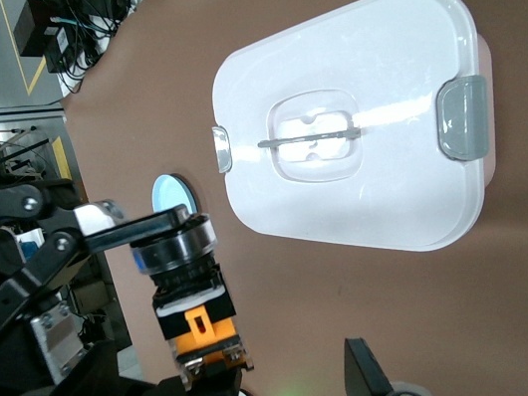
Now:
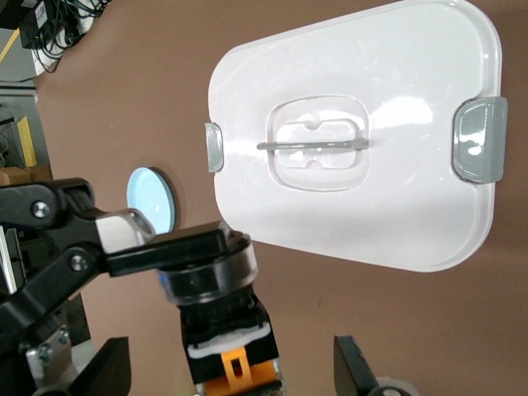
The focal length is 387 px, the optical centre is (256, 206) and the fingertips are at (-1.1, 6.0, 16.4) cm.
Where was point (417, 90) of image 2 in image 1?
[400, 76]
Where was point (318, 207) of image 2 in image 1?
[320, 197]
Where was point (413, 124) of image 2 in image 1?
[400, 110]
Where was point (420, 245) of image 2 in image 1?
[417, 225]
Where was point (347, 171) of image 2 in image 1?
[343, 160]
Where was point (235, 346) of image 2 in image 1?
[194, 304]
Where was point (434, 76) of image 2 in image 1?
[414, 61]
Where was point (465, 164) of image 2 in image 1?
[451, 143]
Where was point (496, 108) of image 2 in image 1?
[475, 87]
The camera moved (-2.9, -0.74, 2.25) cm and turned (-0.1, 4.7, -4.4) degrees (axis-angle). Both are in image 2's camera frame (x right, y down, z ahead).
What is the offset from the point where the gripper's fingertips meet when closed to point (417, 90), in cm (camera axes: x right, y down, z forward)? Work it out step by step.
Match in image 1: (400, 76)
Lens distortion: small
Corrected for the turn = (400, 76) rotated by (0.1, -4.7, 4.4) degrees = (374, 89)
Parallax in x = 374 - 417 = -43 px
Pixels from centre = 374 - 256 = 118 px
Depth = (focal length * move right - pixels from centre * move ahead) / parallax = (387 * (-2.9) - 118 * 2.25) / (-43) = (-1122.3 - 265.5) / (-43) = -1387.8 / (-43) = 32.3 cm
Right of the camera: about 13.6 cm
Down from the camera: about -9.8 cm
Offset = (right, down, depth) - fingertips = (13.6, -9.8, 32.3) - (-1.1, 6.0, 16.4) = (14.7, -15.8, 15.9) cm
Between the fingers? no
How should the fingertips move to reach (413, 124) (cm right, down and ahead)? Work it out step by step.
Match in image 1: (400, 110)
Lens distortion: small
Corrected for the turn = (400, 110) rotated by (0.1, -4.7, 4.4) degrees = (372, 122)
Parallax in x = 372 - 413 = -41 px
Pixels from centre = 372 - 256 = 116 px
Depth = (focal length * move right - pixels from centre * move ahead) / parallax = (387 * (-2.9) - 116 * 2.25) / (-41) = (-1122.3 - 261) / (-41) = -1383.3 / (-41) = 33.7 cm
Right of the camera = (x - centre x) * depth / focal length = (413 - 256) * 33.7 / 387 = 13.7 cm
Down from the camera = (y - centre y) * depth / focal length = (124 - 206) * 33.7 / 387 = -7.1 cm
Offset = (right, down, depth) - fingertips = (13.7, -7.1, 33.7) - (-1.1, 6.0, 16.4) = (14.8, -13.1, 17.3) cm
Between the fingers? no
